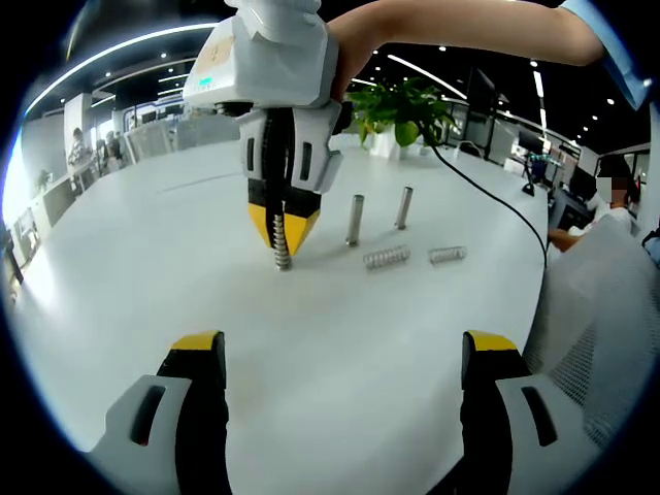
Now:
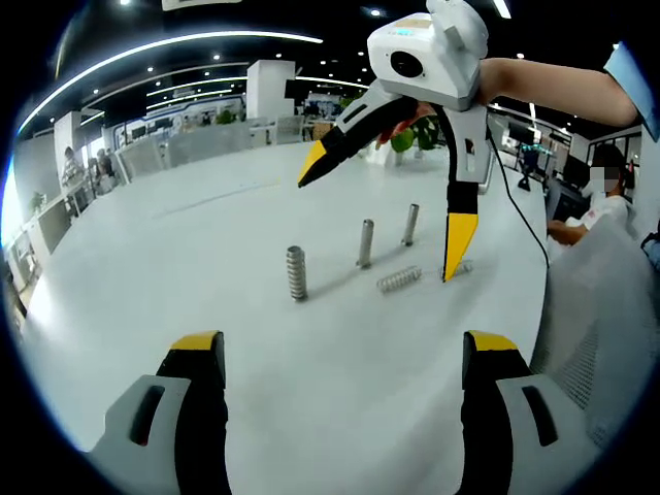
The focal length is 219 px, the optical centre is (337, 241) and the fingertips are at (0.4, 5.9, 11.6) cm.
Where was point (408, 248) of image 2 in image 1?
[401, 231]
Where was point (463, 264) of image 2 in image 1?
[456, 250]
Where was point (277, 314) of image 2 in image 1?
[267, 287]
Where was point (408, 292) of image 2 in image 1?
[396, 271]
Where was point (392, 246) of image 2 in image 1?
[384, 229]
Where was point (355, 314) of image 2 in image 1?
[338, 286]
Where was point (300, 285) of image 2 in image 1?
[286, 252]
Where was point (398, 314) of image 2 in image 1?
[385, 292]
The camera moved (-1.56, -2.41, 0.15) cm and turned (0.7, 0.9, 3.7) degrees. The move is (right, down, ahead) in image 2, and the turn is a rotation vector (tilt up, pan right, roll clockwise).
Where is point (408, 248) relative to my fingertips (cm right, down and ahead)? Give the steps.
In image 1: (401, 231)
Lens distortion: small
Corrected for the turn = (401, 231) rotated by (-0.7, -0.9, -3.7) degrees = (397, 230)
Parallax in y = 230 - 248 = -18 px
Pixels from centre = 230 - 241 = -11 px
Depth = (focal length × move down - pixels from centre × move ahead) / parallax = (219 × (-2.41) - (-11) × 0.15) / (-18) = (-527.79 - (-1.65)) / (-18) = -526.14 / (-18) = 29.2 cm
Right of the camera ≈ 9.8 cm
Down from the camera ≈ 0.9 cm
Offset = (right, down, depth) - fingertips = (9.8, 0.9, 29.2) - (0.4, 5.9, 11.6) = (9.4, -5.0, 17.6) cm
Would the fingertips close on that exact spot? no
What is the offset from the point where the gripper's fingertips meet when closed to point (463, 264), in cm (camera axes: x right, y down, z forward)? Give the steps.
In image 1: (456, 250)
Lens distortion: too large to triangulate
Depth ≈ 24.3 cm
Right of the camera ≈ 15.9 cm
Down from the camera ≈ 2.9 cm
Offset = (right, down, depth) - fingertips = (15.9, 2.9, 24.3) - (0.4, 5.9, 11.6) = (15.5, -3.0, 12.7) cm
Would the fingertips close on that exact spot? no
